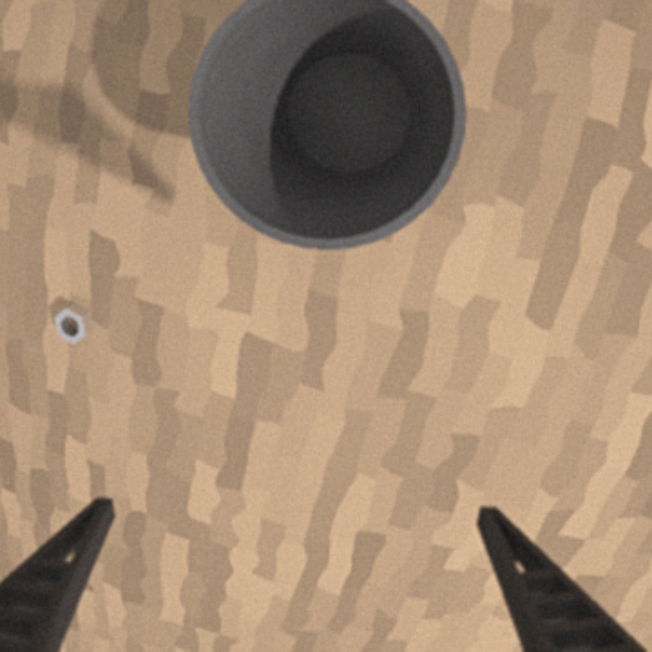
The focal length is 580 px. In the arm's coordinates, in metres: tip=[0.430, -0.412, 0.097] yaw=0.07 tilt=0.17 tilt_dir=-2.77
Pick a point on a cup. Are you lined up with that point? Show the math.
Cup: pixel (326, 118)
Where the gripper would land: (353, 309)
Gap right in the picture ≈ -0.014 m
Gap up in the picture ≈ 0.077 m
Picture right, in the arm's axes = (cos(yaw), sin(yaw)) = (cos(0.07), sin(0.07)) = (0.998, 0.070)
Picture up, in the arm's axes = (-sin(yaw), cos(yaw)) = (-0.070, 0.998)
Move = gap right × picture right + gap up × picture up = -0.014 × (0.998, 0.070) + 0.077 × (-0.070, 0.998) = (-0.019, 0.076) m
Goal = tip + move = (0.430, -0.412) + (-0.019, 0.076) = (0.411, -0.336) m
Length of the move = √((-0.019)² + 0.076²) = 0.078 m
Lined up (within 0.02 m)? 0.078 ≥ 0.02, so no
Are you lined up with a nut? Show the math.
Nut: pixel (66, 325)
Where the gripper would land: (353, 309)
Gap right in the picture ≈ -0.137 m
Gap up in the picture ≈ -0.018 m
Picture right, in the arm's axes = (cos(yaw), sin(yaw)) = (cos(0.07), sin(0.07)) = (0.998, 0.070)
Picture up, in the arm's axes = (-sin(yaw), cos(yaw)) = (-0.070, 0.998)
Move = gap right × picture right + gap up × picture up = -0.137 × (0.998, 0.070) + (-0.018) × (-0.070, 0.998) = (-0.135, -0.028) m
Goal = tip + move = (0.430, -0.412) + (-0.135, -0.028) = (0.295, -0.440) m
Length of the move = √((-0.135)² + (-0.028)²) = 0.138 m
Lined up (within 0.02 m)? 0.138 ≥ 0.02, so no
